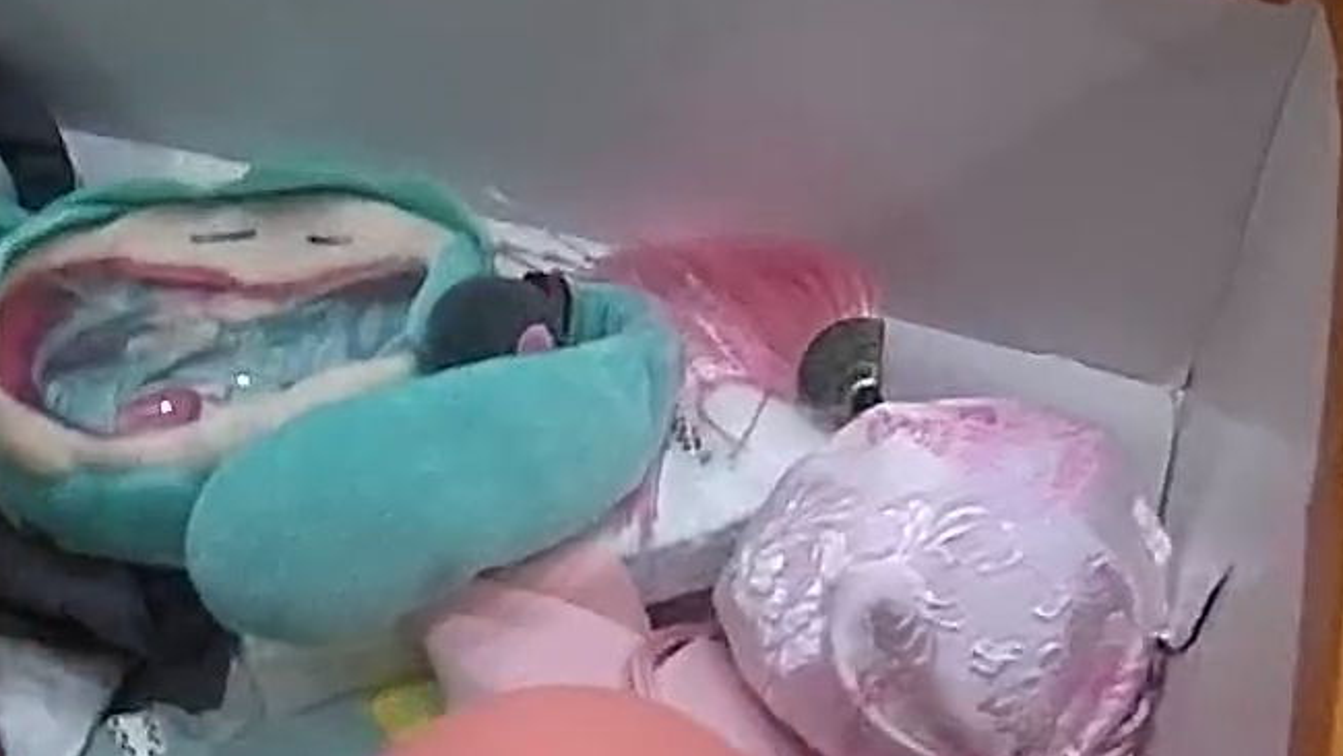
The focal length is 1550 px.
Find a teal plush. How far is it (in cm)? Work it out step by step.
Pixel: (381, 502)
Edges: (396, 385), (490, 571)
Span in the image = √((490 - 396)² + (571 - 385)²) = 208 px
Real span ≈ 2.7 cm
Distance = focal length × real span / span in the image = 1550 × 2.7 / 208 = 20.1 cm
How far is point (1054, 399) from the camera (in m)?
0.274
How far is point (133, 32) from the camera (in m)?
0.292
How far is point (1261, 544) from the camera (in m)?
0.171
